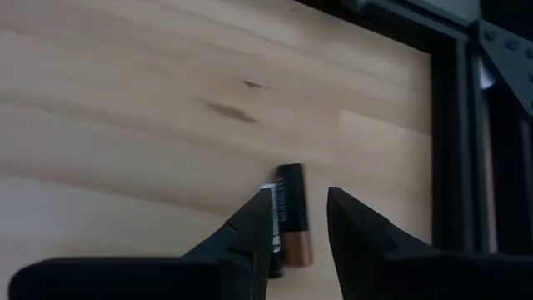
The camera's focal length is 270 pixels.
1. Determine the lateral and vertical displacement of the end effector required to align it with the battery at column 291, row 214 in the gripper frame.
Shift it 0.0 centimetres left and 1.8 centimetres down.
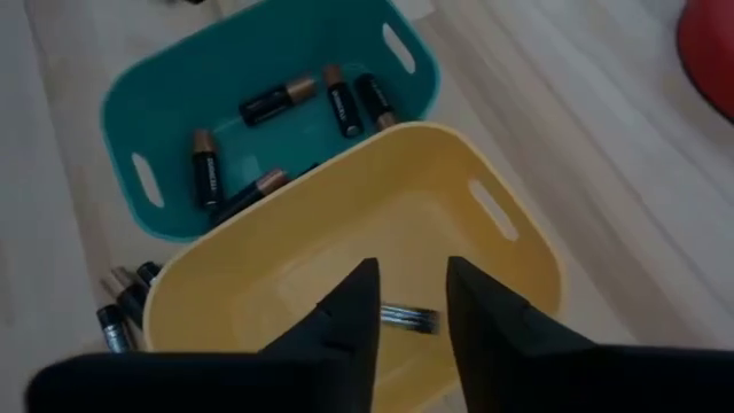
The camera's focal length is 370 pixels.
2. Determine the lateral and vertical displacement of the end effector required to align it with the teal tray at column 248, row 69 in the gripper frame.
Shift it 8.3 centimetres left and 5.5 centimetres up.
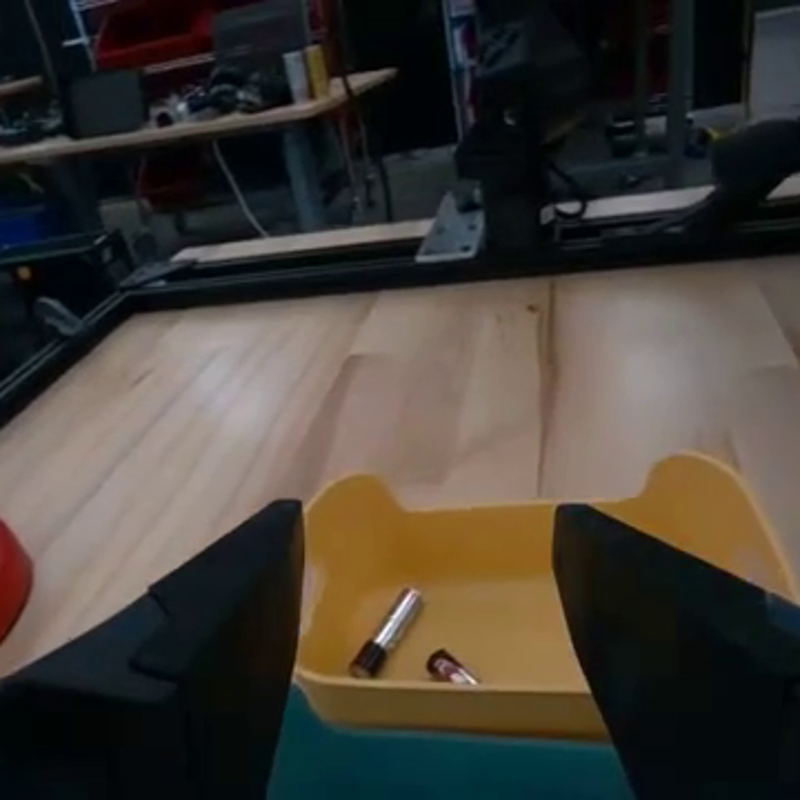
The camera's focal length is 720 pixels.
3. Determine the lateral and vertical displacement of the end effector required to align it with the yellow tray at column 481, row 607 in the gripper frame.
Shift it 3.8 centimetres right and 11.9 centimetres down.
